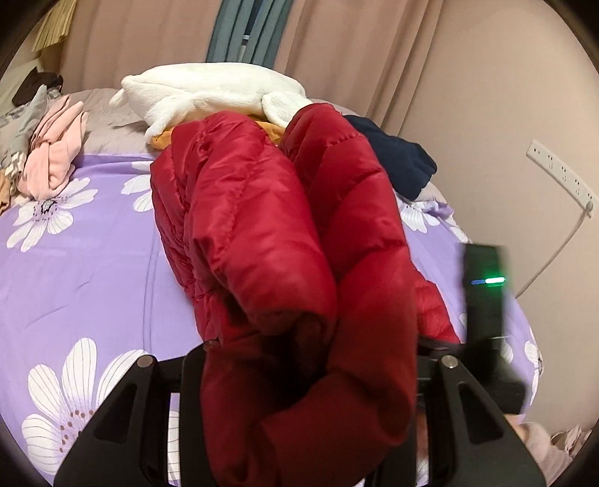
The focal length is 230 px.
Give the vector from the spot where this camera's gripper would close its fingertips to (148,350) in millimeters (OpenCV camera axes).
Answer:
(-154, 71, 48)

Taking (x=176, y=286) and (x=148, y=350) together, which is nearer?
(x=148, y=350)

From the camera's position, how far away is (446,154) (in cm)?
106.4

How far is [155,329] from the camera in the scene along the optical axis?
19.5 cm

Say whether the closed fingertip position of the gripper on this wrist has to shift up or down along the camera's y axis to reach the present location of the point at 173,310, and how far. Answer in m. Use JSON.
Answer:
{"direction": "down", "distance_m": 0.036}

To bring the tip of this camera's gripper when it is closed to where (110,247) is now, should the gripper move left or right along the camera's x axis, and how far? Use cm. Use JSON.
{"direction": "left", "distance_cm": 27.1}

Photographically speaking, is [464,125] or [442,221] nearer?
[442,221]

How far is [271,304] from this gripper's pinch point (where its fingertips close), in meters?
0.073

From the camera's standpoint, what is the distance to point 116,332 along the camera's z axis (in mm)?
176

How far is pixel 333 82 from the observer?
1037 mm

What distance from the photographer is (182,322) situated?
0.213 metres

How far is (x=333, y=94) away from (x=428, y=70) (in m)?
0.690

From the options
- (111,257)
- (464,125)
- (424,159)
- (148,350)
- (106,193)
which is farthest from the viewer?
(464,125)

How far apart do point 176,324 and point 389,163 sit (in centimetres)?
56.6

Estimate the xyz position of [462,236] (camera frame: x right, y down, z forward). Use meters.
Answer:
(0.455, -0.026, 0.540)

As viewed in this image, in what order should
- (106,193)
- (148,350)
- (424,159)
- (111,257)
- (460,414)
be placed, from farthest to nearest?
(424,159), (106,193), (111,257), (148,350), (460,414)

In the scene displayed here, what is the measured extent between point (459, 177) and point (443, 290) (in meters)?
1.001

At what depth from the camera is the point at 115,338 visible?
17.1 centimetres

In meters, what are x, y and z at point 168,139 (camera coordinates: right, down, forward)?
(-0.247, -0.196, 0.347)

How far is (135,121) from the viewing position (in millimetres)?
392

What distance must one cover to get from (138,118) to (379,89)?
126.9 cm

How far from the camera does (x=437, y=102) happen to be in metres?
1.019

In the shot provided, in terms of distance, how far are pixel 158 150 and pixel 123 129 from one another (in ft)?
0.495

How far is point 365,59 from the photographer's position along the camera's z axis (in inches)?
37.00

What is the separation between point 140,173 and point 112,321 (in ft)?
1.081

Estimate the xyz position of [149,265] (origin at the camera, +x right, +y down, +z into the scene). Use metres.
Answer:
(-0.195, 0.026, 0.250)
